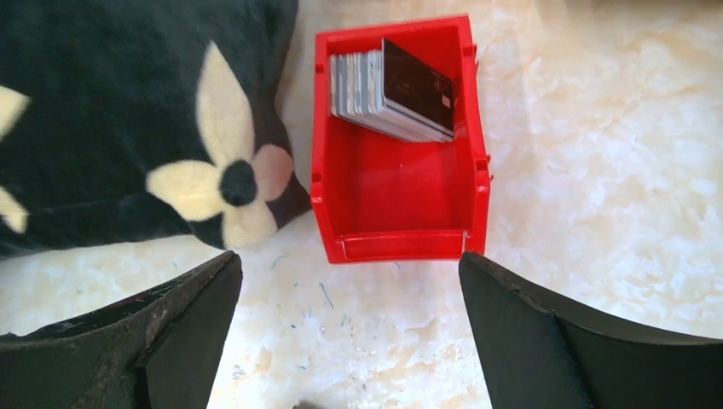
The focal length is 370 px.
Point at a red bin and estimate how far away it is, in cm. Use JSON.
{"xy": [400, 192], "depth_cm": 33.0}
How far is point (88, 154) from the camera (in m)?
0.245
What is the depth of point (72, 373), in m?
0.060
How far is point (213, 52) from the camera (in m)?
0.244
